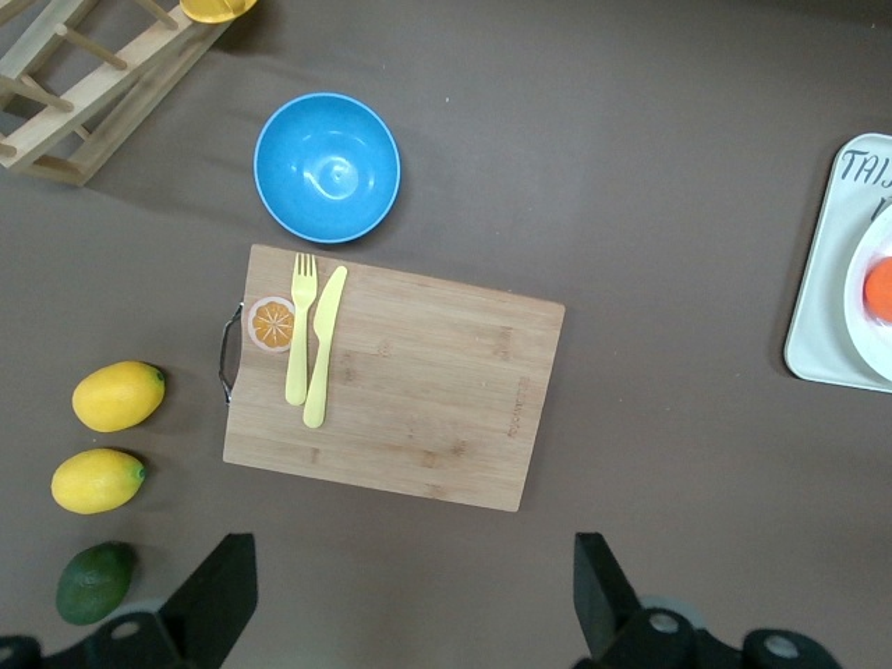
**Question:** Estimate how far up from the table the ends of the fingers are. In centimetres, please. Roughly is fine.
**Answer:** 43 cm.

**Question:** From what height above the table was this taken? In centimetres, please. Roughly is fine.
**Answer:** 58 cm.

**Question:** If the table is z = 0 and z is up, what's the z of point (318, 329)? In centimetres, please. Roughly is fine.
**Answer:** 2 cm.

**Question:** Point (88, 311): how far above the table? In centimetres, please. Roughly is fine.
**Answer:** 0 cm.

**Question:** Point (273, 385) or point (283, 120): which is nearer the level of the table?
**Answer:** Point (273, 385).

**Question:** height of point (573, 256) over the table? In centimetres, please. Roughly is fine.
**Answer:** 0 cm.

